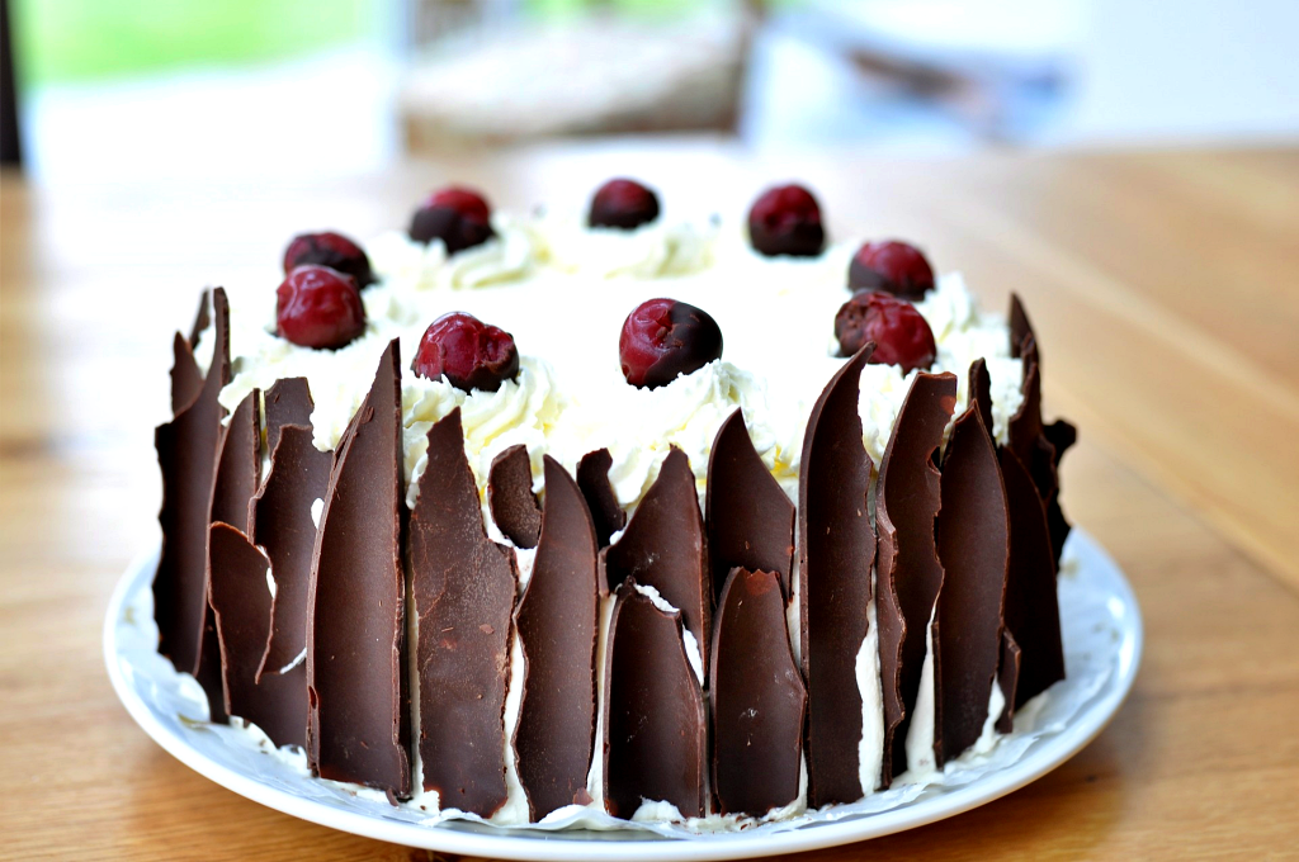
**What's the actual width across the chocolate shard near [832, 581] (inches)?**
~0.6 in.

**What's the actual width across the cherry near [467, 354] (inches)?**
~1.0 in.

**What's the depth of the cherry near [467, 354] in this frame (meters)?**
~0.536 m.

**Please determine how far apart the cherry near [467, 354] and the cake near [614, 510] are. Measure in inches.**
~2.3 in.

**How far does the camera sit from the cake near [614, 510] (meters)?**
~0.512 m.

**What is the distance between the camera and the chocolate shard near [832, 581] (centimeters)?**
~51.9 cm.

